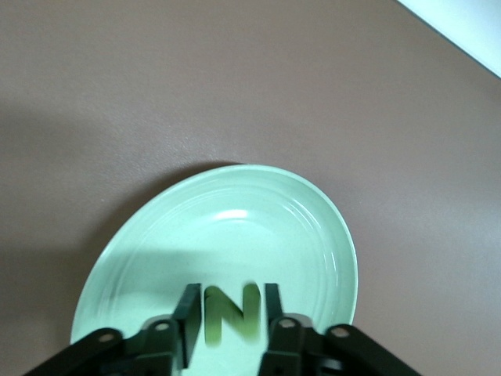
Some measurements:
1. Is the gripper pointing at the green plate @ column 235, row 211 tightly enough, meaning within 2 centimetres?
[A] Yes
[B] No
B
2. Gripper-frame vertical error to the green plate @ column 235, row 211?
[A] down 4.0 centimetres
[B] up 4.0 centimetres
B
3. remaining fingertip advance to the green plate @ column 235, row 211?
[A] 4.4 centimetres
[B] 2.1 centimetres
A
